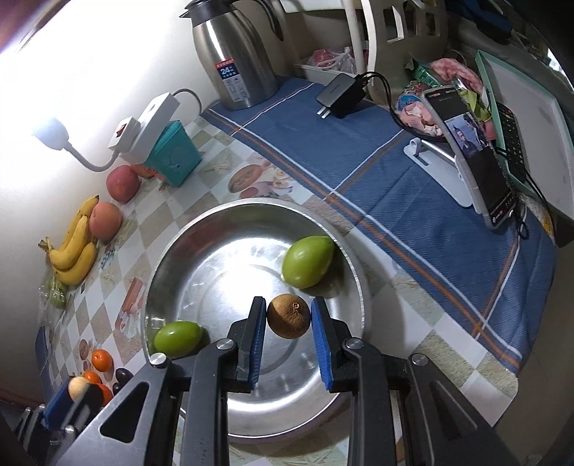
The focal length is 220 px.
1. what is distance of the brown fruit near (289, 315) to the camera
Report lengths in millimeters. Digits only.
114
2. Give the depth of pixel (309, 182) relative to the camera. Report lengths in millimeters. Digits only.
251
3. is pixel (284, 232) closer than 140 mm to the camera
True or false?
False
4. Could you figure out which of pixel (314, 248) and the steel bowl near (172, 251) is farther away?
steel bowl near (172, 251)
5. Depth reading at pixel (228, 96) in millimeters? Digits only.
355
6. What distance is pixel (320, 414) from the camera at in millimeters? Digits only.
126
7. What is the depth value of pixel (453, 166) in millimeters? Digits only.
204
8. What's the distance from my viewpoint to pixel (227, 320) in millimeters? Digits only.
209
